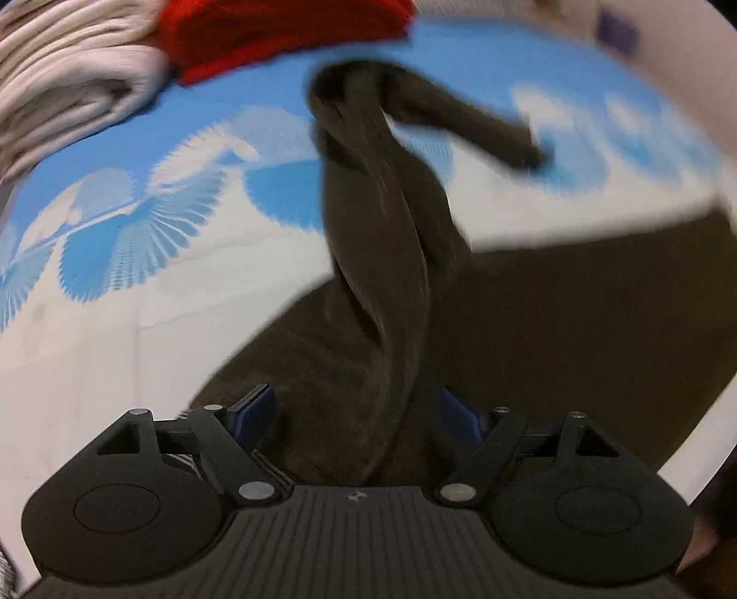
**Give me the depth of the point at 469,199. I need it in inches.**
15 in

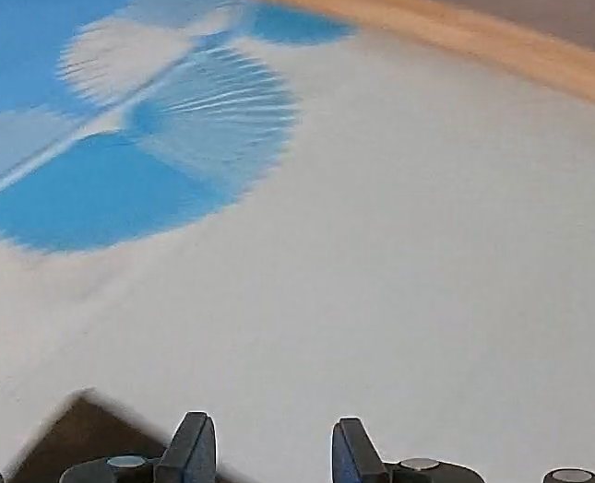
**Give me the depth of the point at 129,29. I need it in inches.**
25 in

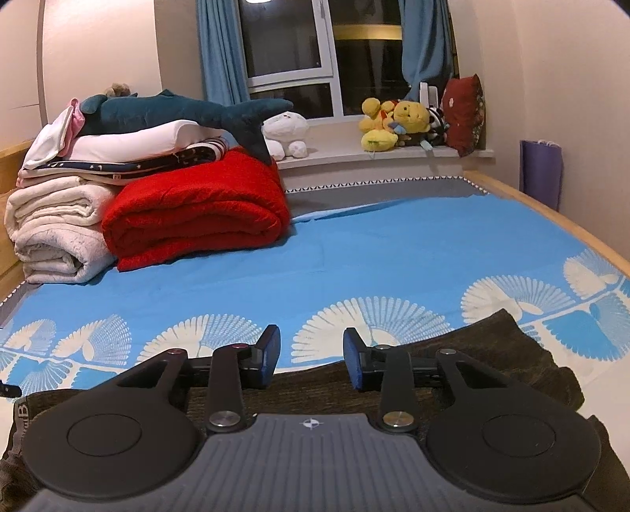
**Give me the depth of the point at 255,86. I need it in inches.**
77 in

